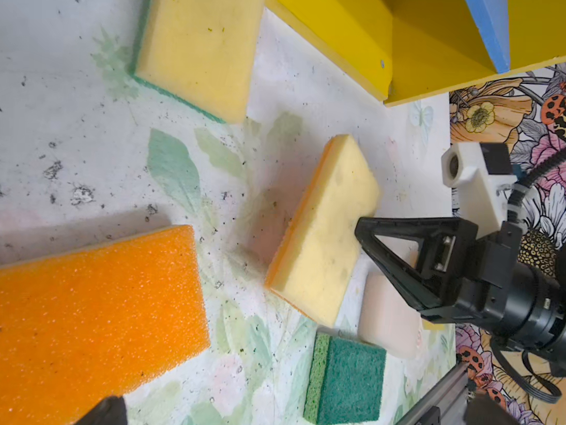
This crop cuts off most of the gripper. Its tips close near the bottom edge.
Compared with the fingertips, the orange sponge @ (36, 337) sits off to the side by 0.105 meters left.
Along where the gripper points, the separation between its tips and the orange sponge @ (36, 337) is 0.047 meters.
